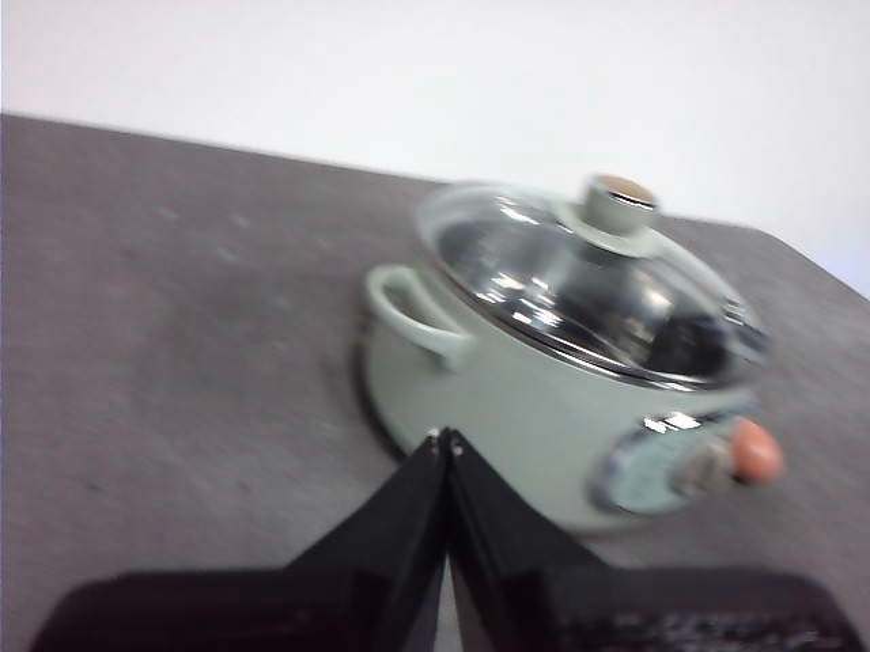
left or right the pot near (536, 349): right
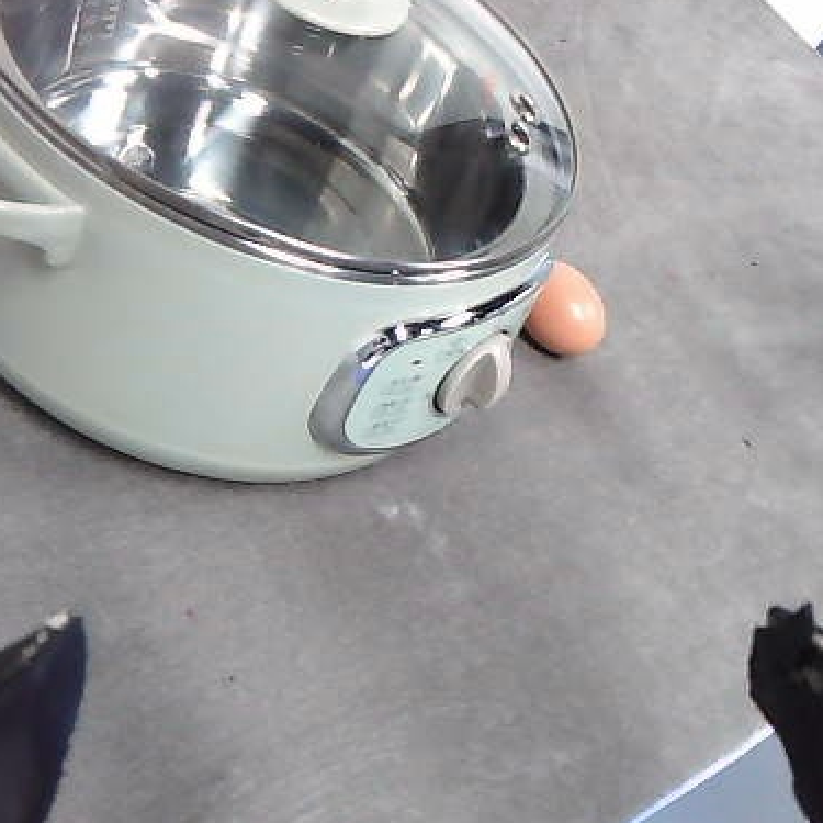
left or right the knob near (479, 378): right
